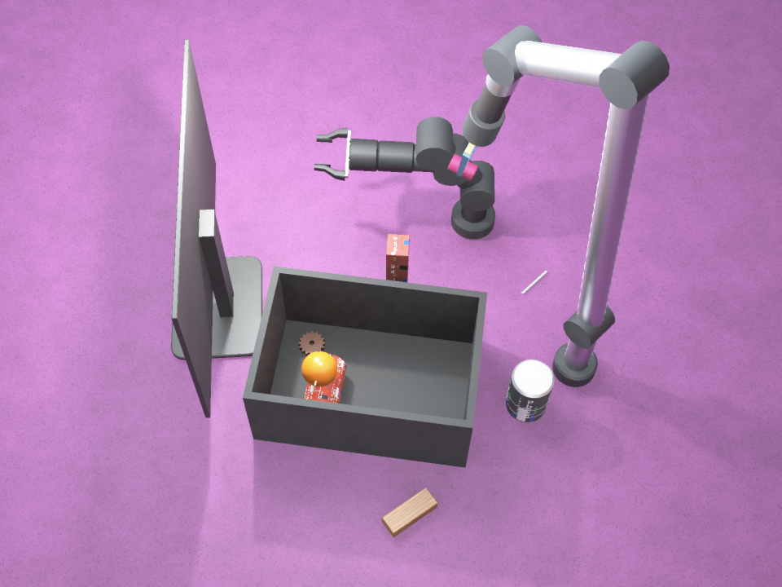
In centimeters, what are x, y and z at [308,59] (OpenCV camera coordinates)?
(-18.5, -52.5, 232.6)

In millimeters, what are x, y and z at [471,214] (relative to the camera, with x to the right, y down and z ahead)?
(157, -155, 2030)

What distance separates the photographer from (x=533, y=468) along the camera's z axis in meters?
1.824

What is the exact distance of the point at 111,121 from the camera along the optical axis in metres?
2.226

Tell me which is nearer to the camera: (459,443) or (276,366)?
(459,443)

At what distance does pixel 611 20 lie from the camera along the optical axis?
2.396 meters

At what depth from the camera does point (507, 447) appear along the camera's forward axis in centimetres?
184.3

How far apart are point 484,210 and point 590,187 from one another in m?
0.264

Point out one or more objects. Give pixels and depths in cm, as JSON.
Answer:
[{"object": "block", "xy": [409, 512], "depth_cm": 175.5}, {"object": "can", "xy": [529, 390], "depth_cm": 178.0}]

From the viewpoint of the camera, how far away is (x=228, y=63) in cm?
231.6

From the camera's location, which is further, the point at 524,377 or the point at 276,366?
the point at 276,366

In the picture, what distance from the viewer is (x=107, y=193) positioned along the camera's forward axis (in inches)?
83.73

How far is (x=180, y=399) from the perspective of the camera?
74.31 inches

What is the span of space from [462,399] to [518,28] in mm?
708

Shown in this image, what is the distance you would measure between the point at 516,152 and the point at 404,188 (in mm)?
257

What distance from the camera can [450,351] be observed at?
6.363 ft

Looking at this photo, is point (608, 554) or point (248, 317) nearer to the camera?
point (608, 554)

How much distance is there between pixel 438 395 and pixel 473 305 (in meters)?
0.186
